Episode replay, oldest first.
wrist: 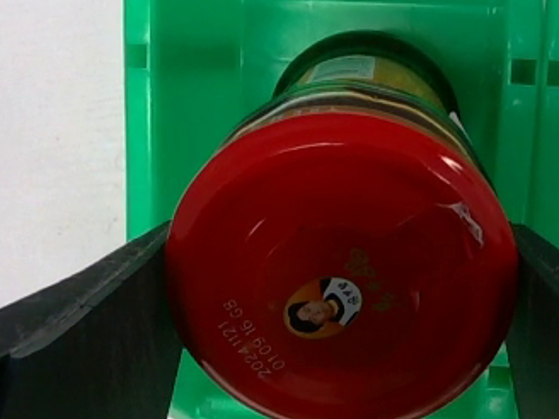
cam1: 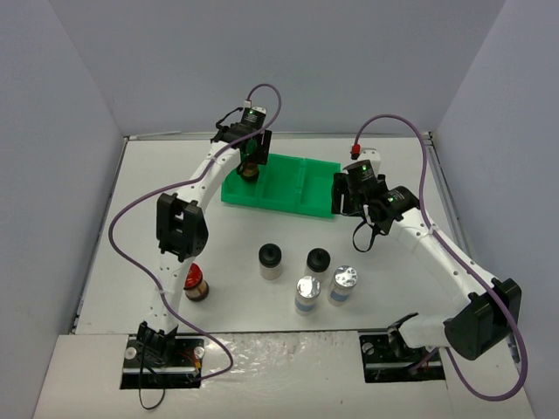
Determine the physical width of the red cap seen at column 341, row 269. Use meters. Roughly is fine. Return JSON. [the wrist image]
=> {"value_m": 0.06}
